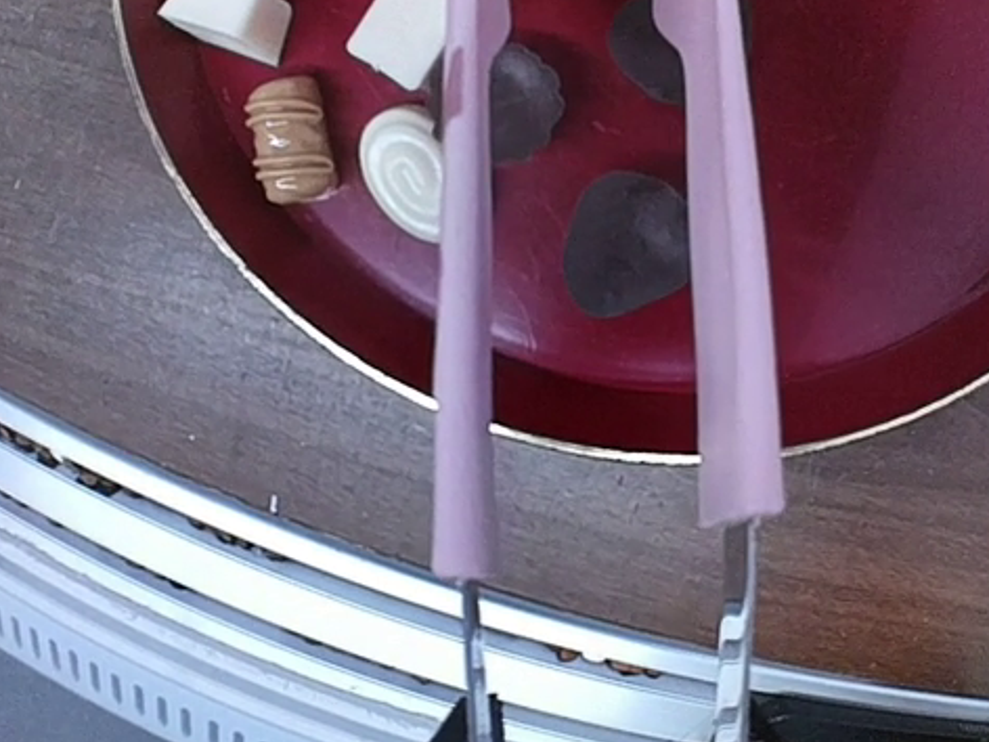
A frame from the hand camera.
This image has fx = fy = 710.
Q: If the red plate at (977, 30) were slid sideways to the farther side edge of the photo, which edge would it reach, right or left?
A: left
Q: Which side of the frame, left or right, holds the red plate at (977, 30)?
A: right
